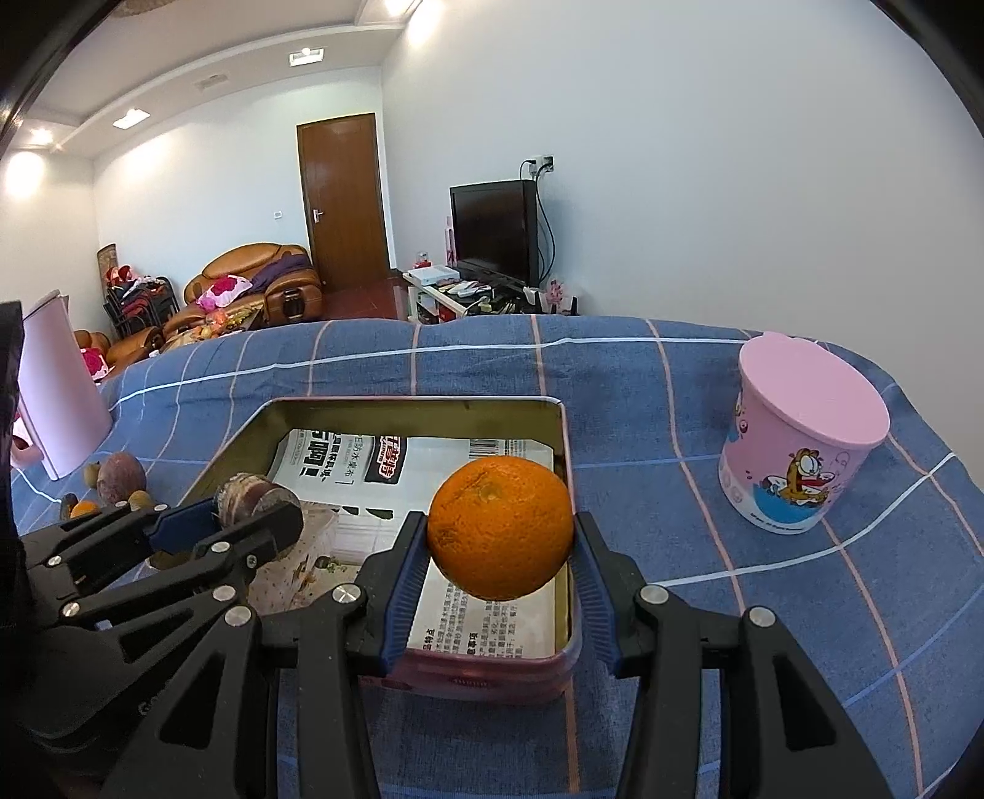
<question>Tell me: the pink tin located at [811, 417] or the blue checked cloth located at [633, 395], which is nearer the camera? Reply in plain English.</question>
<answer>The pink tin is the nearer one.</answer>
<question>From this vantage point, how far off is the orange located at [500, 522]? Reply in plain English.</question>
<answer>Somewhere near 4 inches.</answer>
<question>narrower than 2.9 inches, the orange located at [500, 522]?</question>
<answer>Yes</answer>
